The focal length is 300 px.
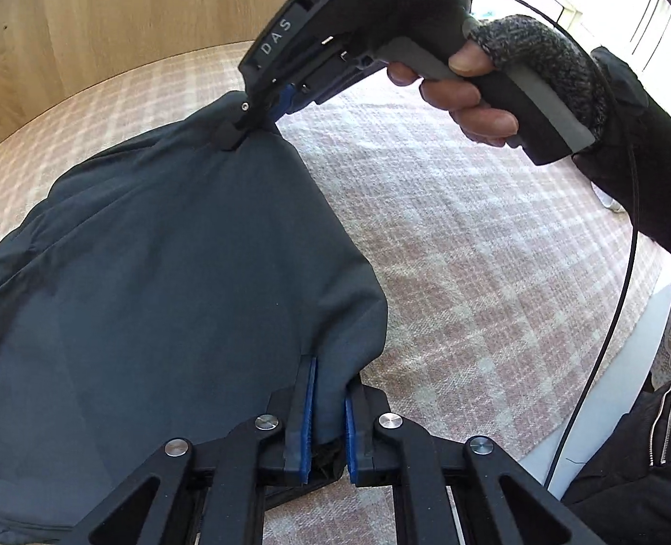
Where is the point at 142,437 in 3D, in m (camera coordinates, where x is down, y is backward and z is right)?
(0.083, -0.111, -0.099)

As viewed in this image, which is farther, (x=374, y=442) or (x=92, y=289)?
(x=92, y=289)

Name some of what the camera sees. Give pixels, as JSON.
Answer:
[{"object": "black cable", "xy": [616, 316]}, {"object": "pink checked cover", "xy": [477, 268]}]

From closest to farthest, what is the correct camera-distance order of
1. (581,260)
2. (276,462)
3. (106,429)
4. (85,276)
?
(276,462) → (106,429) → (85,276) → (581,260)

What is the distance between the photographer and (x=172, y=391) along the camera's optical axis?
12.7 cm

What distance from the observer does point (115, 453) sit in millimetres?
102

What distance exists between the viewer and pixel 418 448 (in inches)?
2.33

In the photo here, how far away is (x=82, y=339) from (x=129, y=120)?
0.31 metres

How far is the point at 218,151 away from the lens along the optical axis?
193 mm

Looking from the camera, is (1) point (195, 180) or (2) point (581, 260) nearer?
(1) point (195, 180)

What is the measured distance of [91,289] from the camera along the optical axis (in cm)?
14.0

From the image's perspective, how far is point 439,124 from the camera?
1.048 feet

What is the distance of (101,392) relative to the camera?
0.12m

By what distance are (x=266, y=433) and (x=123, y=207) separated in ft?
0.65

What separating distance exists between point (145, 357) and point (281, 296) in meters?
0.08

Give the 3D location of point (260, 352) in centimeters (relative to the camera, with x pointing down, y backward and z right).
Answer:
(4.0, -14.1, -3.7)

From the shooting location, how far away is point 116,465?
0.10 meters

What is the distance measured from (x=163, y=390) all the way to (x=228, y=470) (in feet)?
0.34
